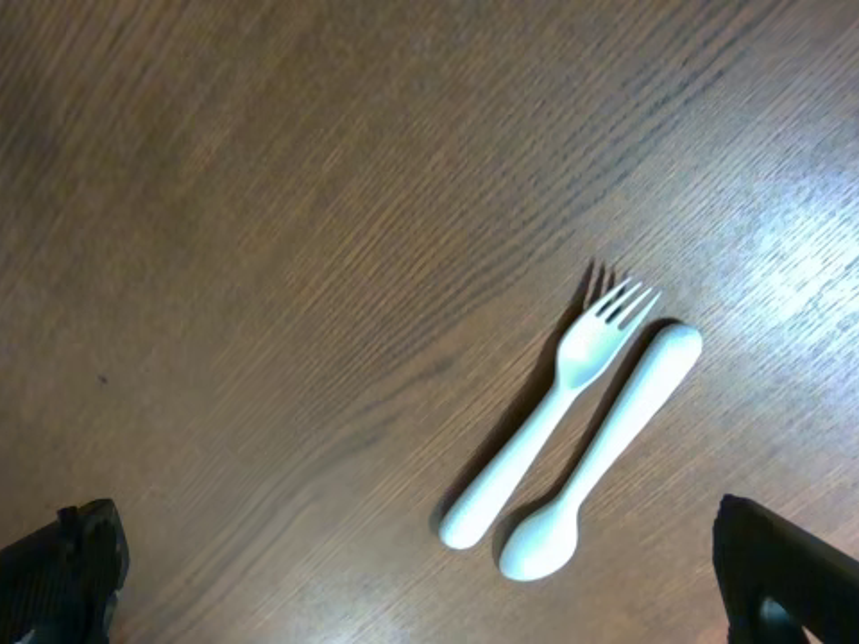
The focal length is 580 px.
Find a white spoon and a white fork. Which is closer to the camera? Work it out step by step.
White spoon: pixel (543, 539), depth ≈ 29.1 cm
White fork: pixel (595, 338), depth ≈ 25.4 cm
Comparison: 25.4 < 29.1
Closer: white fork
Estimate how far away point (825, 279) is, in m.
0.250
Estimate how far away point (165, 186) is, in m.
0.237
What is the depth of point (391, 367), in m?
0.265
